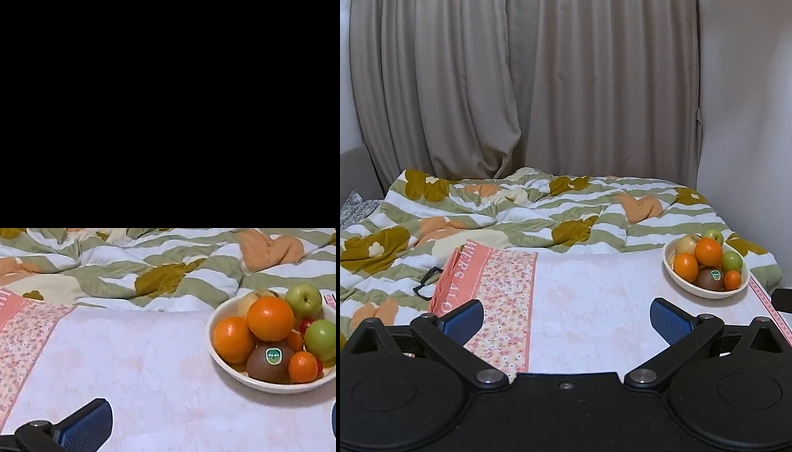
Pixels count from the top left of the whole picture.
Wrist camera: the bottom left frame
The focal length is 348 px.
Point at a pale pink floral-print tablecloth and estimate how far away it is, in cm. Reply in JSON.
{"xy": [168, 378], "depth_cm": 44.0}
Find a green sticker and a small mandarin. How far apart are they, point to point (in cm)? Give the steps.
Green sticker: pixel (274, 354), depth ≈ 40.5 cm
Small mandarin: pixel (303, 367), depth ≈ 38.7 cm
Offset in the image plane ≈ 3.3 cm
Depth offset = 40.5 − 38.7 = 1.8 cm
Total distance = √(offset in the image plane² + depth offset²) = √(3.3² + 1.8²) = 3.8 cm
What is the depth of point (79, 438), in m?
0.10
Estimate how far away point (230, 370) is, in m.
0.40
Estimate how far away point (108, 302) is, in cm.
90.2
